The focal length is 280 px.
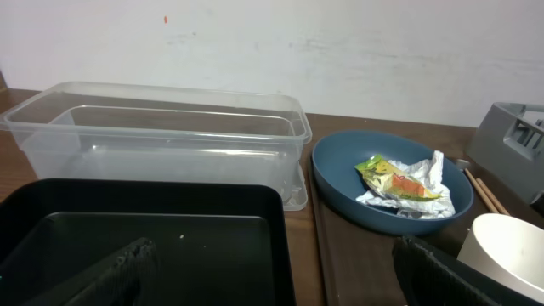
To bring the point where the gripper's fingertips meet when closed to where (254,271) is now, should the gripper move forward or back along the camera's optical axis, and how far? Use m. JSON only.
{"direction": "forward", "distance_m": 0.171}

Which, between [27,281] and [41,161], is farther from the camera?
[41,161]

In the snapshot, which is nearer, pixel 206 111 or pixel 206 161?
pixel 206 161

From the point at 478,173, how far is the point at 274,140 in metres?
0.38

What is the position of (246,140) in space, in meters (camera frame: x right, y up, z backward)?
(-0.028, 0.014, -0.289)

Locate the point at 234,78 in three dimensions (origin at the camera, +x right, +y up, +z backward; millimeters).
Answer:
(-84, 158, -581)

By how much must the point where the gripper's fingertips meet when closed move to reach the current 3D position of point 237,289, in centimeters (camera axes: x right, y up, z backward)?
(-3.2, -9.0, -15.5)

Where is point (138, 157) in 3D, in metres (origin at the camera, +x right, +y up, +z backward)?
(-0.148, -0.004, -0.299)

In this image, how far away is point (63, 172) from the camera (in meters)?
0.31

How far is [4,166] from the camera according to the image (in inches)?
14.49

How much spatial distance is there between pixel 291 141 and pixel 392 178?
16.7 centimetres

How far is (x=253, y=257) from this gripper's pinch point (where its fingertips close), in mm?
199

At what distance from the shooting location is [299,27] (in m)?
0.53

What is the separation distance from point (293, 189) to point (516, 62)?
1.844 ft

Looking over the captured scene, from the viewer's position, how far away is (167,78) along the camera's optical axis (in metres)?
0.58

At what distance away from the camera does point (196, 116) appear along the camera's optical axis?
0.41 metres

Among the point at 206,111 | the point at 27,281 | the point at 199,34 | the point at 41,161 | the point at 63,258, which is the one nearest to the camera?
the point at 27,281

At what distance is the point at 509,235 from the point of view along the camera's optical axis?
9.32 inches

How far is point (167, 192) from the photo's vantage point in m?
0.31

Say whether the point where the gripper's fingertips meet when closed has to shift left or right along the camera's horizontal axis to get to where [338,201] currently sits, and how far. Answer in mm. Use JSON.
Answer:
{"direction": "right", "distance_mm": 76}

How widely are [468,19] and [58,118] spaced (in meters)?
0.70

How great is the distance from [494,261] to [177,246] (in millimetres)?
272

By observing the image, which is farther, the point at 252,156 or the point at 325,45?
the point at 325,45

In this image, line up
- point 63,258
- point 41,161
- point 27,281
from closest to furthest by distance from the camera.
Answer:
point 27,281, point 63,258, point 41,161

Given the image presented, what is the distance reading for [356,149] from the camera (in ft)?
1.45

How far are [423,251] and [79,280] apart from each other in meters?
0.09

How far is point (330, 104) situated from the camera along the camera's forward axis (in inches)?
24.12
